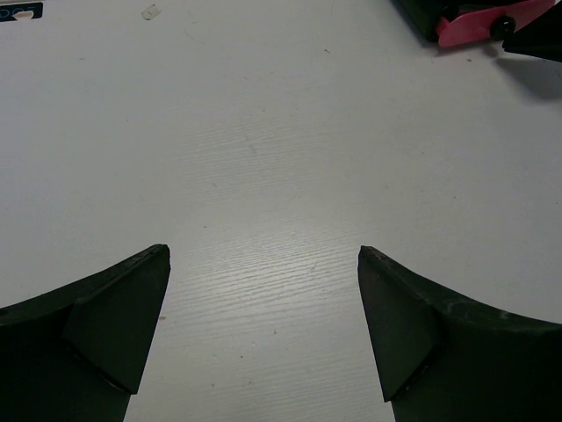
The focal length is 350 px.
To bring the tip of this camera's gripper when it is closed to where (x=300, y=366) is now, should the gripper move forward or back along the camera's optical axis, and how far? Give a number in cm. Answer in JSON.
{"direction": "forward", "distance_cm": 17.3}

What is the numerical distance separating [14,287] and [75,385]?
0.337 metres

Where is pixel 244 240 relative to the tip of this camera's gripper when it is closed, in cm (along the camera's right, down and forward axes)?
(-2.7, 1.1, 22.1)

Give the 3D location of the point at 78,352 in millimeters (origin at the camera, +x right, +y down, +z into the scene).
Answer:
(-48, 34, 83)

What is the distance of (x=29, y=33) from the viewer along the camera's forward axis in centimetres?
47.7

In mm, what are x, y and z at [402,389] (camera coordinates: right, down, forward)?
(36, 49, 97)

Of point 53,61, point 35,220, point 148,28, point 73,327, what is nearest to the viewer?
point 73,327

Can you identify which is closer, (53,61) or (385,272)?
(385,272)

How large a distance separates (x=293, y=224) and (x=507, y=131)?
12.24 inches

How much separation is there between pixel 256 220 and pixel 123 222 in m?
0.145

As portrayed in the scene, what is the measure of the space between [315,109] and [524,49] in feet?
0.945

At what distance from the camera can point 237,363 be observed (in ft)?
1.055

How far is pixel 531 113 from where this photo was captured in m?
0.455

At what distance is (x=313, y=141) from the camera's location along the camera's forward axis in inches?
16.66

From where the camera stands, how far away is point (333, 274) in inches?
14.11

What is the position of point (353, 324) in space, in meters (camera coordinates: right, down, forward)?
(0.078, 0.109, 0.339)

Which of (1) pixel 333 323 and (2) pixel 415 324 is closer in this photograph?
(2) pixel 415 324

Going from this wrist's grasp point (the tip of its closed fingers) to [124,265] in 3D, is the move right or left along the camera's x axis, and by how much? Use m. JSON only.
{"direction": "left", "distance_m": 0.045}

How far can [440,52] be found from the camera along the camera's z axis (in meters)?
0.494

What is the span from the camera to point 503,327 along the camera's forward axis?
6.0 cm

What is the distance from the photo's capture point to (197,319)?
0.336 m

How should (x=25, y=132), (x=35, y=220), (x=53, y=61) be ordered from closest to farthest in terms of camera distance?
(x=35, y=220) → (x=25, y=132) → (x=53, y=61)

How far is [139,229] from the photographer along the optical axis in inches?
14.57

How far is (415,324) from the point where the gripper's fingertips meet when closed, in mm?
76

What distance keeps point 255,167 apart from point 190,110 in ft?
0.385

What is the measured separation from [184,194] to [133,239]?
0.240ft

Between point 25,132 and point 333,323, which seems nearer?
point 333,323
